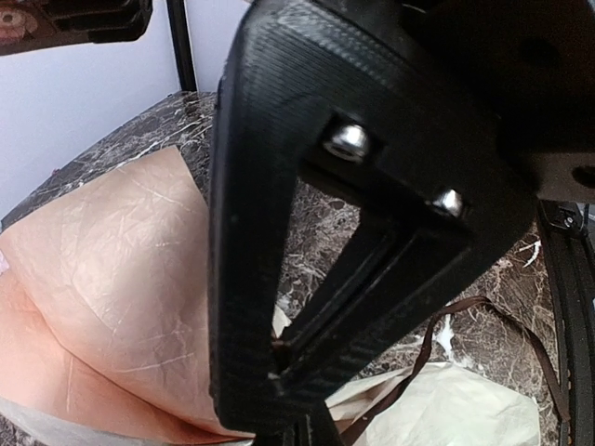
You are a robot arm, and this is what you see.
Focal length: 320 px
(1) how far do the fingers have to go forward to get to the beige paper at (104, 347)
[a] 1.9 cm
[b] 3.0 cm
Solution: a
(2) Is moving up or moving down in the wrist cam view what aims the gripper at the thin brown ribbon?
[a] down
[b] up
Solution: a
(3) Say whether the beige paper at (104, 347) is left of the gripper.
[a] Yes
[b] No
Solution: a
